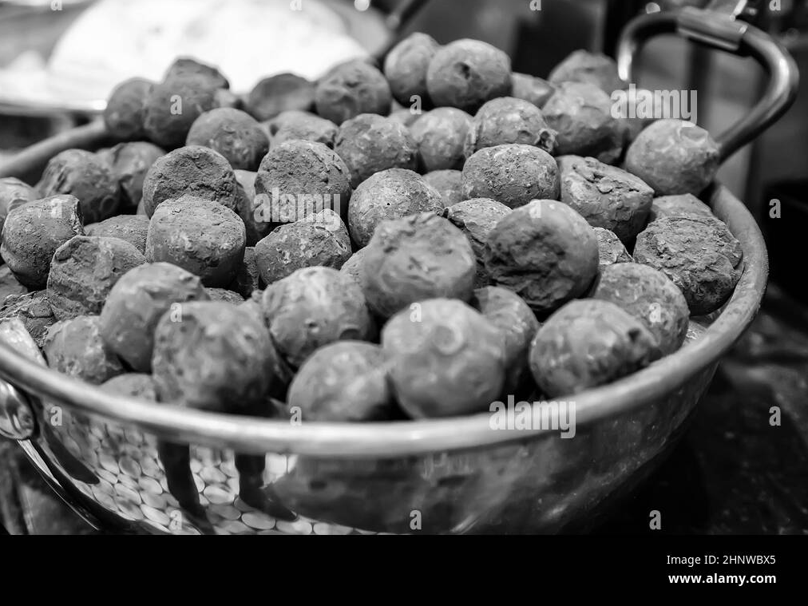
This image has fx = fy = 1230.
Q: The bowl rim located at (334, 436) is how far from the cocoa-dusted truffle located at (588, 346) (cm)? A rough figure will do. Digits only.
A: 8
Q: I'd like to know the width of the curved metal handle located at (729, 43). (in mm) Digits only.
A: 66
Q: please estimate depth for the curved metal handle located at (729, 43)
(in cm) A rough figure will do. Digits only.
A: 47
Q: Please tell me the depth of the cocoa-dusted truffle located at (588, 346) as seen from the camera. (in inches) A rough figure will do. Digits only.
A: 13
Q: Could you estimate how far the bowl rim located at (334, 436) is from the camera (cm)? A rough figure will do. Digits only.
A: 31
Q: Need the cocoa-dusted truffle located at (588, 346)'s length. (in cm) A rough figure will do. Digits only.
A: 3
